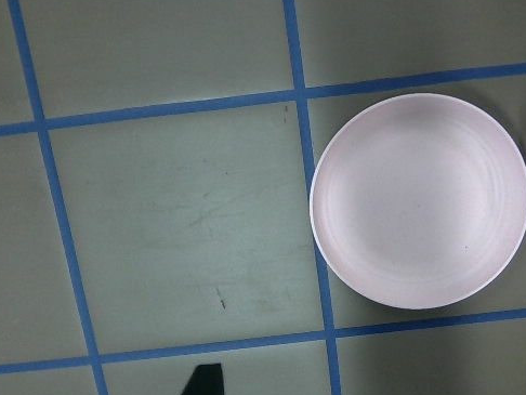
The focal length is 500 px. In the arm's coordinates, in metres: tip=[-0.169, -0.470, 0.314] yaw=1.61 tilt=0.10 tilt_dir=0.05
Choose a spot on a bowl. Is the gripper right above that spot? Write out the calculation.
Bowl: pixel (421, 193)
Spot straight below the gripper: (347, 188)
Error right in the picture ≈ 0.071 m
Error up in the picture ≈ -0.006 m
Picture right, in the arm's axes = (cos(yaw), sin(yaw)) = (cos(1.61), sin(1.61)) = (-0.039, 0.999)
Picture up, in the arm's axes = (-sin(yaw), cos(yaw)) = (-0.999, -0.039)
Move = error right · picture right + error up · picture up = 0.071 · (-0.039, 0.999) + (-0.006) · (-0.999, -0.039) = (0.003, 0.071) m
New position = tip + move = (-0.169, -0.470) + (0.003, 0.071) = (-0.166, -0.399) m
Distance to move = √(0.003² + 0.071²) = 0.071 m
Lined up (within 0.02 m)? 0.071 ≥ 0.02, so no
